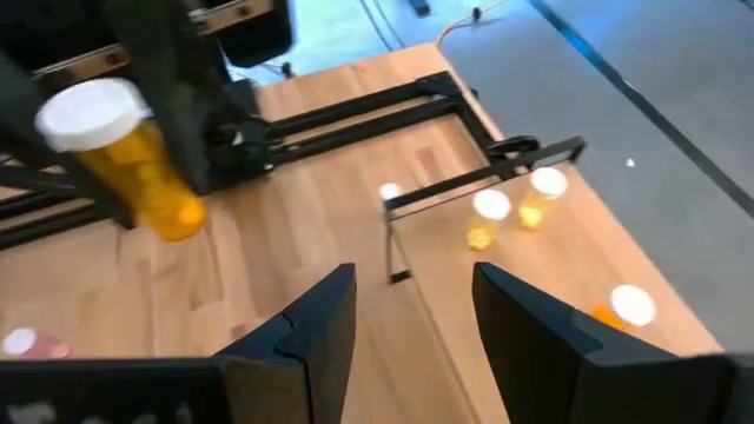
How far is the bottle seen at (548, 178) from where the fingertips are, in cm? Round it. 23
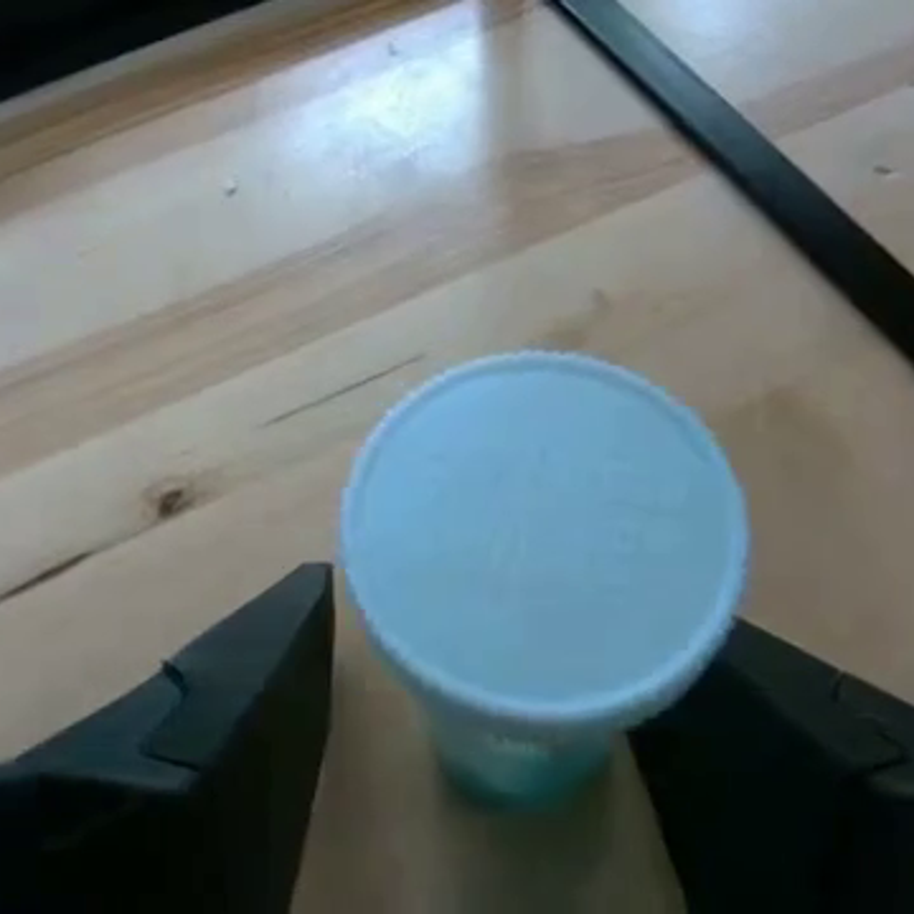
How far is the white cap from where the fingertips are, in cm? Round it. 4
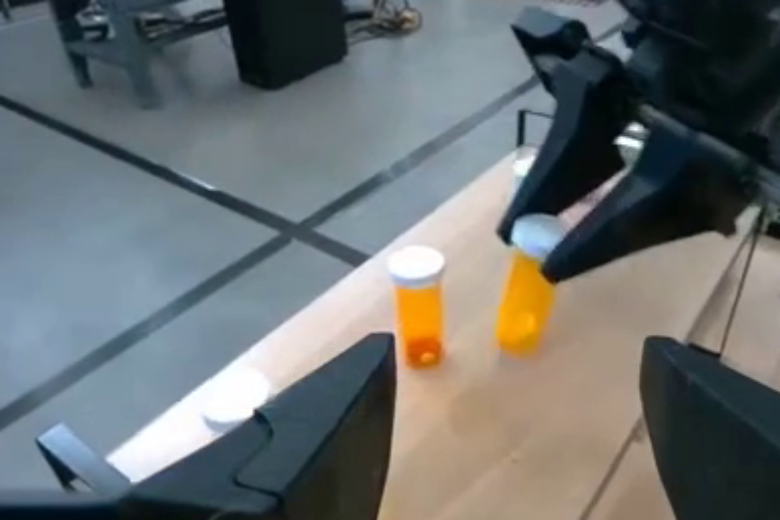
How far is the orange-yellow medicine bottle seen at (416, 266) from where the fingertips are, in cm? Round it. 20
